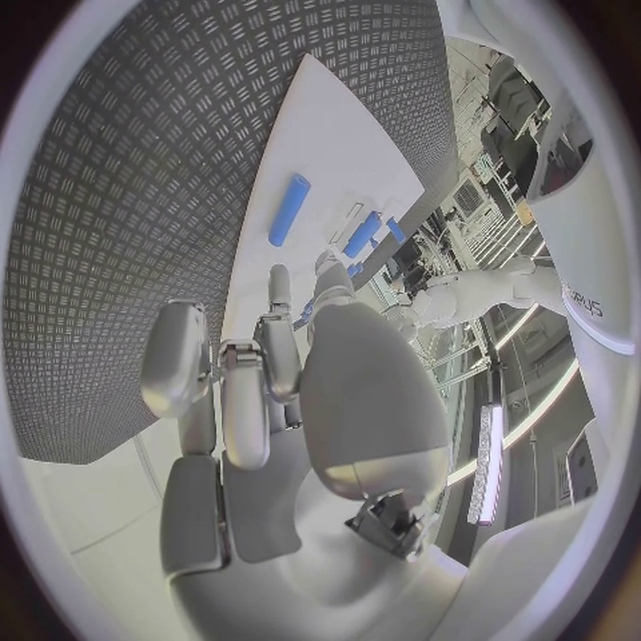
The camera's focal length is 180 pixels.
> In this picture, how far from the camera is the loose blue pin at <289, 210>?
14.2 centimeters
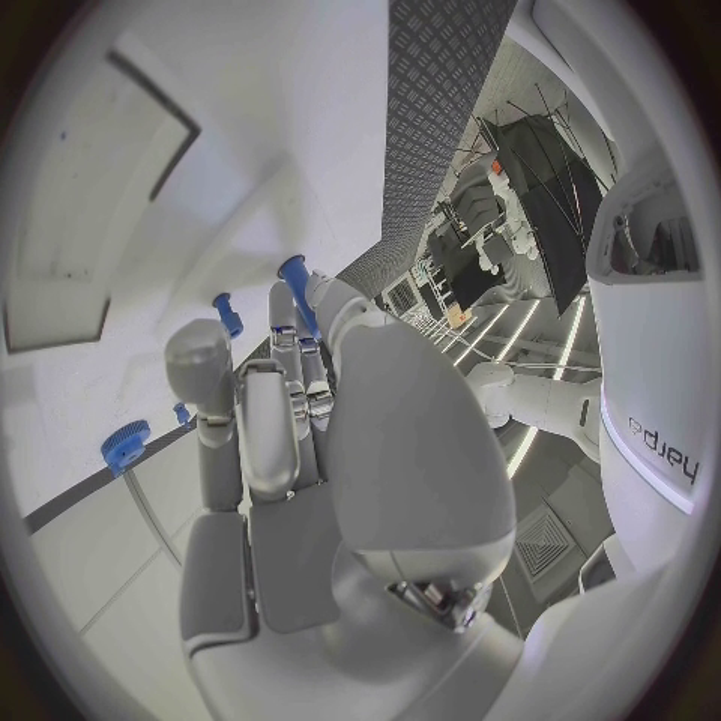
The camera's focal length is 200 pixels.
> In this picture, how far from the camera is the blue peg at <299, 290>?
12.3 centimeters
